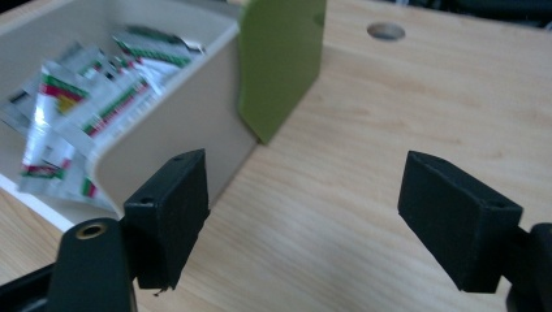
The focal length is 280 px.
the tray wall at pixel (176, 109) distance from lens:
0.140 m
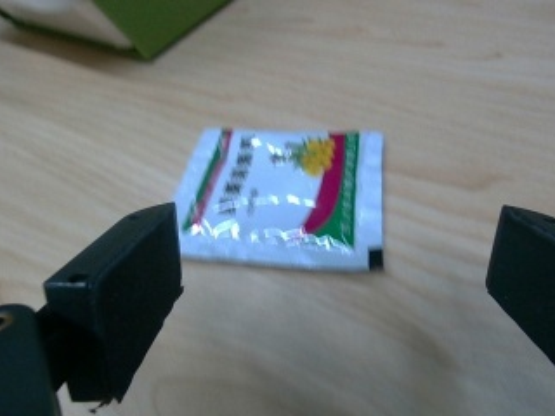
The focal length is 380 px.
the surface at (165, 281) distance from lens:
0.084 m
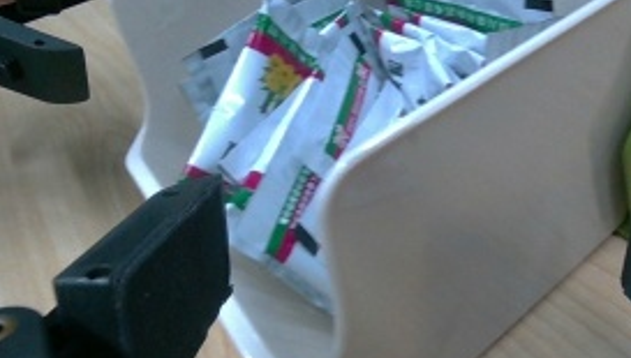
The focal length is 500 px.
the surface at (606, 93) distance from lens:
0.119 m
